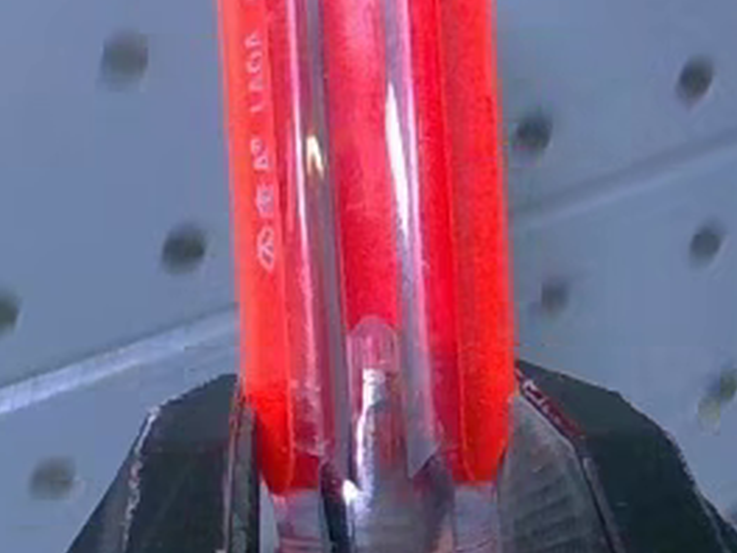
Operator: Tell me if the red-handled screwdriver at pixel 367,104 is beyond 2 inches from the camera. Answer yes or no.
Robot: yes
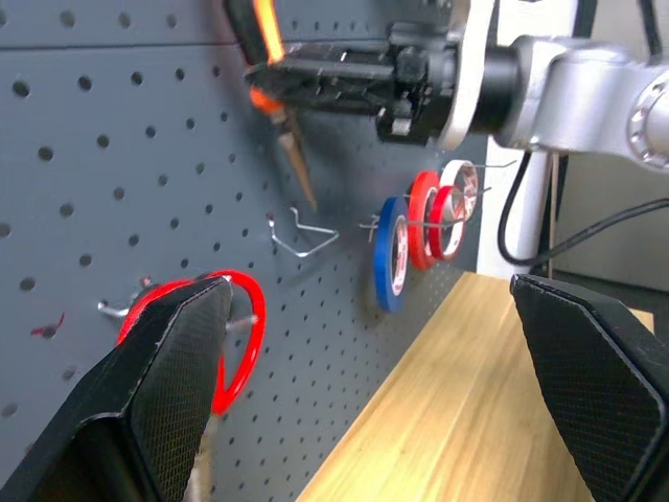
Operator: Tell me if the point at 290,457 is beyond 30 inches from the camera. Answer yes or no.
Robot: no
